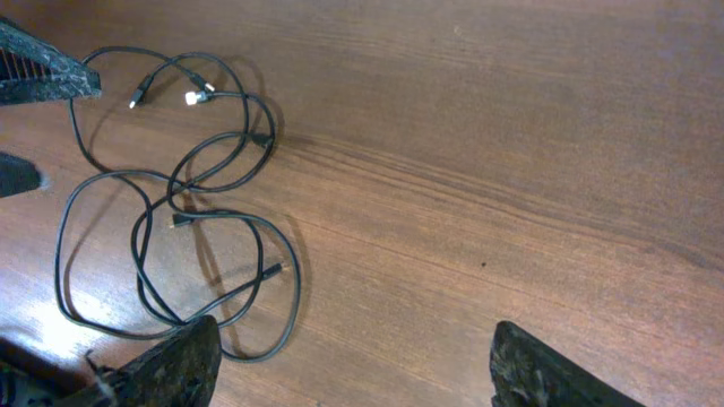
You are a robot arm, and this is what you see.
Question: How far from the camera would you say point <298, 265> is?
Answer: About 39.8 centimetres.

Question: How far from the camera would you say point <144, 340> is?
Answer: About 40.4 centimetres.

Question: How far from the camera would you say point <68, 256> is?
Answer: About 45.8 centimetres.

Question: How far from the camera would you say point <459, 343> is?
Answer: About 34.5 centimetres.

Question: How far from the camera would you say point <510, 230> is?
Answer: About 37.0 centimetres.

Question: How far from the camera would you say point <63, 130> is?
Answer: About 52.9 centimetres.

